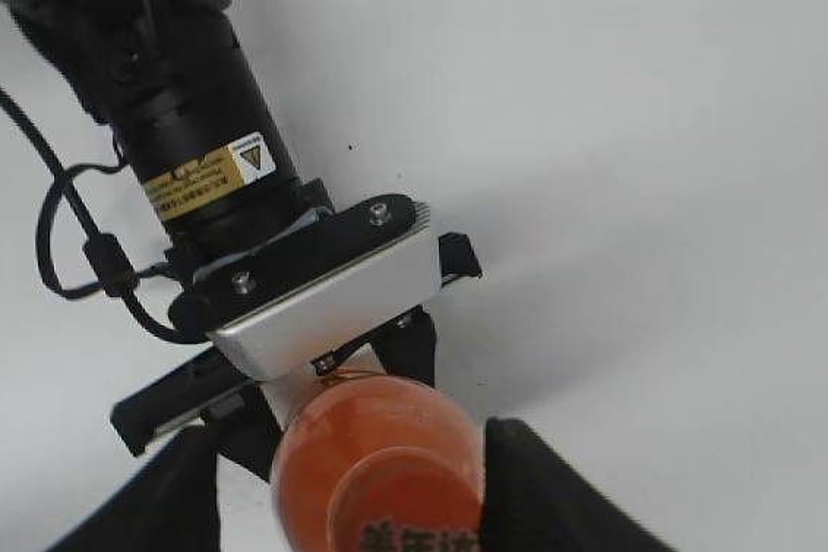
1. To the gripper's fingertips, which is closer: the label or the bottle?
bottle
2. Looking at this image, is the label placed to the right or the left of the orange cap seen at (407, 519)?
left
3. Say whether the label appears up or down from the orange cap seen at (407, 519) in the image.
up
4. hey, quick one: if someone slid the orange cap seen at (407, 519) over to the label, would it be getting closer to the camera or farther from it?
farther
